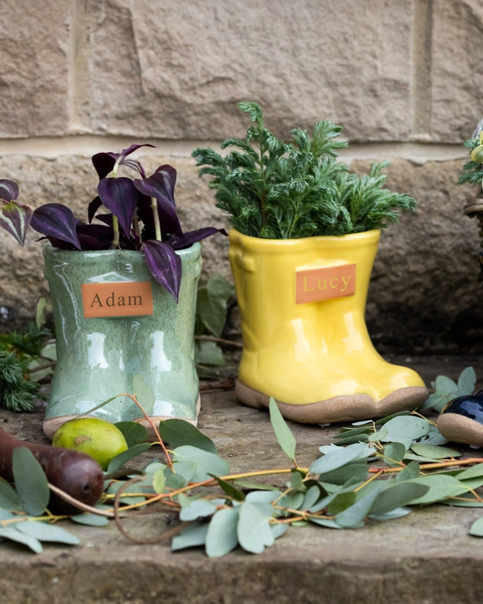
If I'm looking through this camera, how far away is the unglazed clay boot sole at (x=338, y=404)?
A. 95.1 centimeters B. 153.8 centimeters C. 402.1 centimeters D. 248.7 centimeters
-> A
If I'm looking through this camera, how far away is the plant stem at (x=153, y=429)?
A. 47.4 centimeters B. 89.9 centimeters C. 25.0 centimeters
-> B
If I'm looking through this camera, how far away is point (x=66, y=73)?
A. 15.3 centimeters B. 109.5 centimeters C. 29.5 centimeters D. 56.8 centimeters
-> B
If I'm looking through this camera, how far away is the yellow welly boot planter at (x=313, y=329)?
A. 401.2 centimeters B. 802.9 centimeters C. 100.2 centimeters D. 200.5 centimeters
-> C
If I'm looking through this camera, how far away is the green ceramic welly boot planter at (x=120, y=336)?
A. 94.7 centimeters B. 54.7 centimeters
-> A
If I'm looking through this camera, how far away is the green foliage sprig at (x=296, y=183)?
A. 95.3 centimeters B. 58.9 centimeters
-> A
